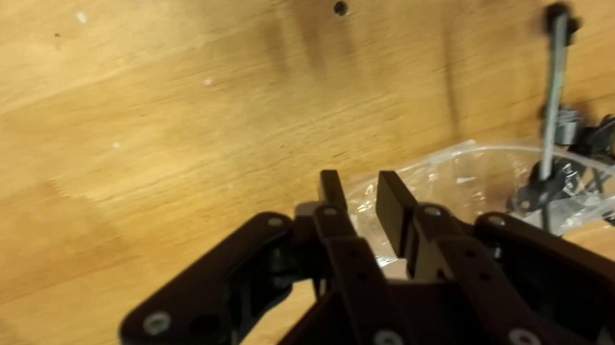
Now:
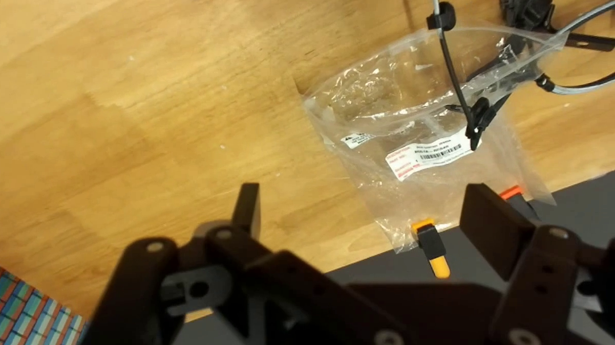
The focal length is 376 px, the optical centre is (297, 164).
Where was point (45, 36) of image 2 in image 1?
[3, 110]
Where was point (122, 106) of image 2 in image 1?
[93, 199]
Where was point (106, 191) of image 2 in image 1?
[56, 296]
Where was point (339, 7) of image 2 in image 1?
[382, 109]
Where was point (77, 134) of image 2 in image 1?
[28, 228]
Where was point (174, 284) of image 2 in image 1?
on the gripper
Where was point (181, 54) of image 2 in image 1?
[181, 145]
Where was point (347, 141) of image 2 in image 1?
hidden
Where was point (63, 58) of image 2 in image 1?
[23, 138]
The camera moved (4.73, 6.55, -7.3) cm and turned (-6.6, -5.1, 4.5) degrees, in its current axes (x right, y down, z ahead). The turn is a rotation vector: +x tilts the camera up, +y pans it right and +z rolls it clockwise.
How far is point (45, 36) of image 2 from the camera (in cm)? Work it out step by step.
In image 1: (3, 110)
Lens distortion: small
With the camera's turn undone = (3, 110) rotated by (6.6, 5.1, -4.5) degrees = (44, 91)
Disparity in y = 91 - 36 = 55 px
Pixels from centre = 91 - 164 = -73 px
Depth = (focal length · move down - pixels from centre · move ahead) / disparity = (376 · 6.55 - (-73) · (-7.3)) / 55 = (2462.8 - 532.9) / 55 = 1929.9 / 55 = 35.1 cm
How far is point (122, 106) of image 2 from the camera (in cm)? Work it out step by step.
In image 1: (93, 199)
Lens distortion: small
With the camera's turn undone = (93, 199) rotated by (6.6, 5.1, -4.5) degrees = (137, 169)
Disparity in y = 169 - 106 = 63 px
Pixels from centre = 169 - 164 = 5 px
Depth = (focal length · move down - pixels from centre · move ahead) / disparity = (376 · 6.55 - 5 · (-7.3)) / 63 = (2462.8 - (-36.5)) / 63 = 2499.3 / 63 = 39.7 cm
